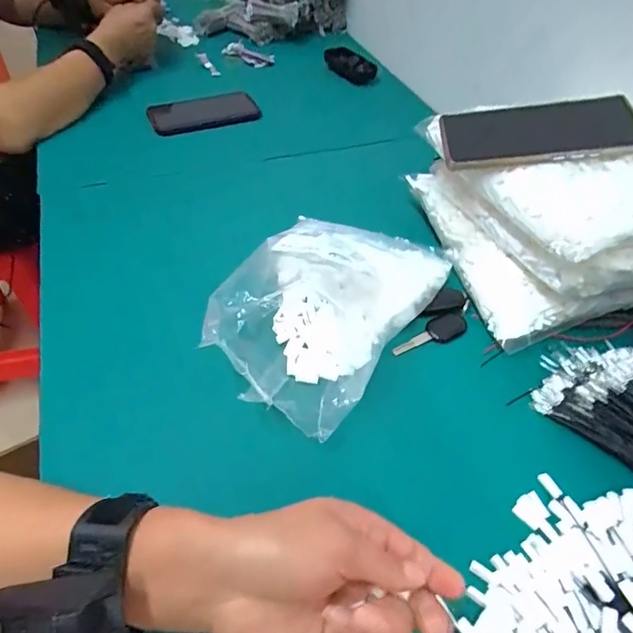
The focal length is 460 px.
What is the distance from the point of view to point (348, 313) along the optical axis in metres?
0.448

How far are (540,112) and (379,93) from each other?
52.8 centimetres

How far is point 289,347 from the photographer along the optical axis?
0.426 metres

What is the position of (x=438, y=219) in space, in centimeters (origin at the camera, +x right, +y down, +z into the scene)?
(13.6, -10.7, 51.5)

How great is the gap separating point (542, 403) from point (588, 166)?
21.2cm

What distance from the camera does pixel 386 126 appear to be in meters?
0.981

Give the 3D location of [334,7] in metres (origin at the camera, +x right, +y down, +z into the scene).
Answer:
(0.042, -0.712, 1.071)

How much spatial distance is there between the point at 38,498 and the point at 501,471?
35.4cm

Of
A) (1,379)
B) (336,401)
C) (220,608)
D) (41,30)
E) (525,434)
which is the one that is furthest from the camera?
(1,379)

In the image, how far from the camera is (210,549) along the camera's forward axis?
0.237m

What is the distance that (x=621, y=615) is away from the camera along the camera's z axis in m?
0.292

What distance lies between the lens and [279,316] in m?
0.448

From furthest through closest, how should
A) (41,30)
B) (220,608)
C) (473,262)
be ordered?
1. (41,30)
2. (473,262)
3. (220,608)

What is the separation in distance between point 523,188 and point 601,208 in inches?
2.60

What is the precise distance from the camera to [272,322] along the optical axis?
44.3 cm

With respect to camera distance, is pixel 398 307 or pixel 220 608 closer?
pixel 220 608

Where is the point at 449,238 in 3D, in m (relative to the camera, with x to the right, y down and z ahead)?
(0.146, -0.086, 0.509)

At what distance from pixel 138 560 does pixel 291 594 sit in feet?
0.265

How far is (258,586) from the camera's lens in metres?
0.231

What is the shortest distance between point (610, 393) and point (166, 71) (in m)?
0.933

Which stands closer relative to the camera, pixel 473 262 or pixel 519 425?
pixel 519 425

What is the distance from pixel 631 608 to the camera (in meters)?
0.294
